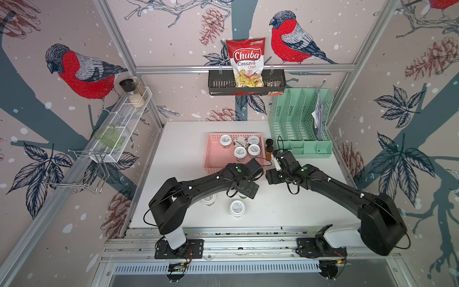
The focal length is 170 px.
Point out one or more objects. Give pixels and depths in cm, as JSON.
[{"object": "green foil-lid yogurt cup", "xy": [252, 140], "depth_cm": 106.3}, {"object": "green plastic file organizer", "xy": [297, 118], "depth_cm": 112.1}]
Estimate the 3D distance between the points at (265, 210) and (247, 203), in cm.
9.7
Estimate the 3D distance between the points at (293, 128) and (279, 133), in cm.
11.2
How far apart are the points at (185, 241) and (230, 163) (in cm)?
33.1
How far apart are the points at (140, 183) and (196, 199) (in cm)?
69.3
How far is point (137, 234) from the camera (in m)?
0.818
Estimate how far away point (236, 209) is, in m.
0.797
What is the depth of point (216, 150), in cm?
109.3
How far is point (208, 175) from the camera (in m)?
0.545
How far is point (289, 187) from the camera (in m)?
0.751
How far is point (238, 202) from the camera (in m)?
0.812
